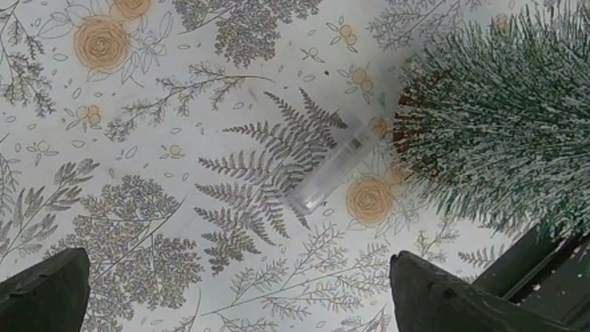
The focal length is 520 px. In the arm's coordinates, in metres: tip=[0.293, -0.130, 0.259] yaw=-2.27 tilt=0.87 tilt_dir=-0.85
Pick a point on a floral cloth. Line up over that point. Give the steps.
Floral cloth: at (105, 63)
Spot straight below the gripper: (184, 218)
Gap right in the picture ≈ -0.058 m
Gap up in the picture ≈ 0.113 m
Picture right, in the arm's axes = (cos(yaw), sin(yaw)) = (cos(-2.27), sin(-2.27)) = (-0.644, -0.765)
Picture up, in the arm's axes = (-sin(yaw), cos(yaw)) = (0.765, -0.644)
Move = gap right × picture right + gap up × picture up = -0.058 × (-0.644, -0.765) + 0.113 × (0.765, -0.644) = (0.124, -0.028) m
Target = tip + move = (0.293, -0.130) + (0.124, -0.028) = (0.417, -0.158) m
Distance to move = √(0.124² + (-0.028)²) = 0.127 m
Lined up to begin with (within 0.02 m)? 0.127 ≥ 0.02, so no
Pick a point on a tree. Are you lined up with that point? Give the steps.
Tree: at (532, 118)
Spot straight below the gripper: (184, 218)
Gap right in the picture ≈ 0.152 m
Gap up in the picture ≈ 0.056 m
Picture right, in the arm's axes = (cos(yaw), sin(yaw)) = (cos(-2.27), sin(-2.27)) = (-0.644, -0.765)
Picture up, in the arm's axes = (-sin(yaw), cos(yaw)) = (0.765, -0.644)
Move = gap right × picture right + gap up × picture up = 0.152 × (-0.644, -0.765) + 0.056 × (0.765, -0.644) = (-0.055, -0.152) m
Target = tip + move = (0.293, -0.130) + (-0.055, -0.152) = (0.238, -0.282) m
Distance to move = √((-0.055)² + (-0.152)²) = 0.162 m
Lined up (within 0.02 m)? 0.162 ≥ 0.02, so no
